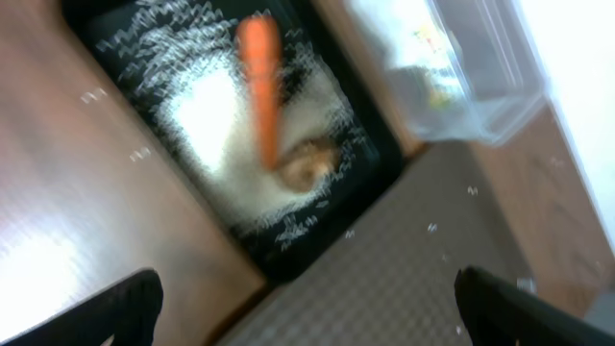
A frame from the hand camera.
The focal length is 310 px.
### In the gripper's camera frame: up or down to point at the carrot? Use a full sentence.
In the wrist camera frame, the gripper points at the carrot by going up.

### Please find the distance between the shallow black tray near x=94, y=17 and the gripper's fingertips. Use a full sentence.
Right now, the shallow black tray near x=94, y=17 is 26.5 centimeters from the gripper tips.

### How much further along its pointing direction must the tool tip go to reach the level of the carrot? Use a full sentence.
The fingertips would draw even with the carrot after a forward move of 22.0 centimeters.

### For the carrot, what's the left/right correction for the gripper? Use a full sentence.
Compared with the fingertips, the carrot sits off to the side by 4.5 centimeters to the left.

